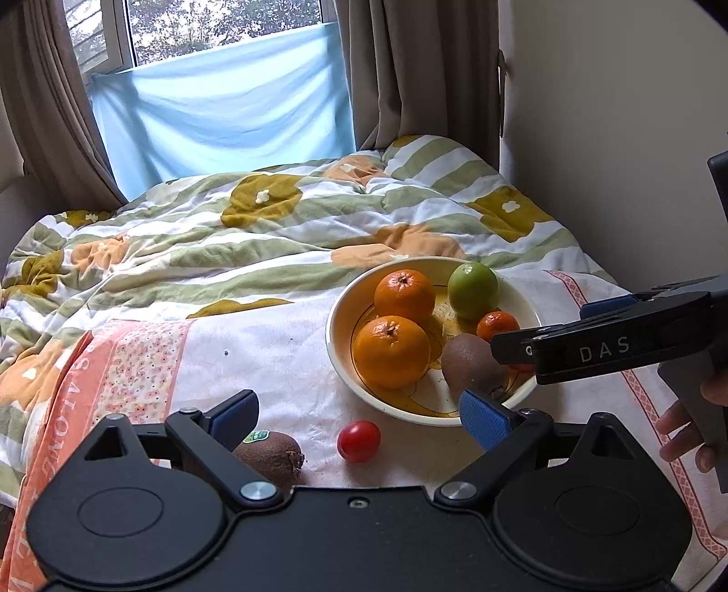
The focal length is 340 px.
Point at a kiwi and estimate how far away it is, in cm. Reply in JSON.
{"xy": [468, 362], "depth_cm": 25.1}
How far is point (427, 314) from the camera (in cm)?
31.6
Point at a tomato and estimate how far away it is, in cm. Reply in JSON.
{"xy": [357, 442], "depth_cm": 23.2}
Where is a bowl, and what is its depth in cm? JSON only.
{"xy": [426, 401], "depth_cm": 27.2}
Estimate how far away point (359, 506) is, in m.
0.061
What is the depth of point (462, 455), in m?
0.239
